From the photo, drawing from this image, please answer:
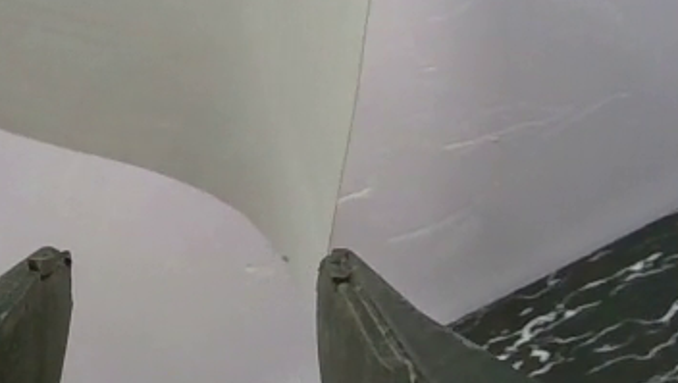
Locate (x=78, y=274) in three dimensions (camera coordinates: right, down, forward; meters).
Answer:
(-0.226, 0.072, 0.701)

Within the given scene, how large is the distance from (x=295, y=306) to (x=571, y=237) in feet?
0.823

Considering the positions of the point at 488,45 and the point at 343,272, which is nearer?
the point at 343,272

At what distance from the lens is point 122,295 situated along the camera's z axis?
28.13 inches

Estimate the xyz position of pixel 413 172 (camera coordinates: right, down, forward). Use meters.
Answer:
(0.061, -0.017, 0.730)

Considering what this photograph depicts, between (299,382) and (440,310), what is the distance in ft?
0.466

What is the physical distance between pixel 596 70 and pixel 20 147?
1.596 ft

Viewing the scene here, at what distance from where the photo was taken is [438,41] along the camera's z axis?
70.0cm

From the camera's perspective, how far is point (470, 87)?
71.7cm

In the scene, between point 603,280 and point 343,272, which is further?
point 603,280

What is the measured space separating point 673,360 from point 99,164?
452mm

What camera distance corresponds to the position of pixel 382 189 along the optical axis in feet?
2.393

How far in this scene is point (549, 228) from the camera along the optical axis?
0.768 m

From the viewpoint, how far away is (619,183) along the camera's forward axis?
2.522 feet

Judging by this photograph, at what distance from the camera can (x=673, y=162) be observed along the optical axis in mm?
773

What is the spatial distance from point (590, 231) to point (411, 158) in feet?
0.580

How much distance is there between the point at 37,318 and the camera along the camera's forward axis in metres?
0.114

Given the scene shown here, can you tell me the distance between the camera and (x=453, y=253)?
758mm

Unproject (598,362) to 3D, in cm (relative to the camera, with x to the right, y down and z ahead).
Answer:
(18.4, 12.3, 63.3)

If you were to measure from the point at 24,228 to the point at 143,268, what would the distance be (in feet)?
0.352
